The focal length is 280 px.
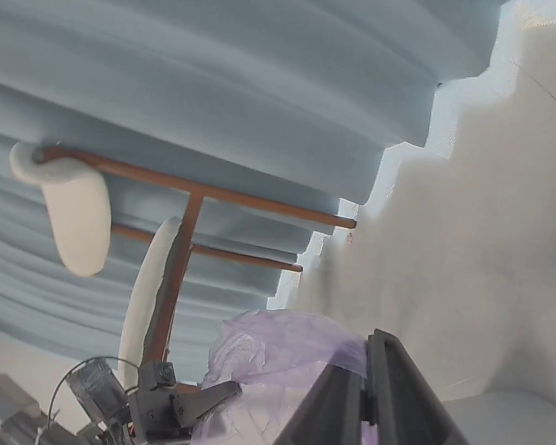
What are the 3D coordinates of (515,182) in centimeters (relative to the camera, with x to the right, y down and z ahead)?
(30.9, -4.9, 28.5)

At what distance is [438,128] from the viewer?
0.46 m

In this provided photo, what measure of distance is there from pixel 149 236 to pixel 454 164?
810mm

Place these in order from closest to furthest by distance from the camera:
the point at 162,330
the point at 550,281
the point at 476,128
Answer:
1. the point at 550,281
2. the point at 476,128
3. the point at 162,330

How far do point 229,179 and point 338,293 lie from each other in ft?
1.25

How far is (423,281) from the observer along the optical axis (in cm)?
43.1

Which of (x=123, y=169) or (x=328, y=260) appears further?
(x=328, y=260)

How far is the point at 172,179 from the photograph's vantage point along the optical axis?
1.914 feet

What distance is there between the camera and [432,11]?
27.7 centimetres

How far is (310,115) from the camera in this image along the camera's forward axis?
53.5cm

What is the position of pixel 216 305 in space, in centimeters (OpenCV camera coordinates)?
(-25.6, 33.1, 117.2)

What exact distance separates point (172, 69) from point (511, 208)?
0.59m

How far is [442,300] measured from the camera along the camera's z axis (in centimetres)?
38.3

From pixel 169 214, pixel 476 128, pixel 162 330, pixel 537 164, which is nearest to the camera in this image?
pixel 537 164

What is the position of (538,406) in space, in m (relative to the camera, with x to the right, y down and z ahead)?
(0.251, 0.209, 0.186)

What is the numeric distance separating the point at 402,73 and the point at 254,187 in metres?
0.39

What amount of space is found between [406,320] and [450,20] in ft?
1.61

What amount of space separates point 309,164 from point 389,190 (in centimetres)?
18.4

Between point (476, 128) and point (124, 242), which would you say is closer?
point (476, 128)

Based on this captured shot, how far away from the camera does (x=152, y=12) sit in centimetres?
33.2

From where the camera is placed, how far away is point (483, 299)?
0.31 metres

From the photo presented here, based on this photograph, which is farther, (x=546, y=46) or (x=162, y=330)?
(x=162, y=330)

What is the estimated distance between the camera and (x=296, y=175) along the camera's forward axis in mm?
572
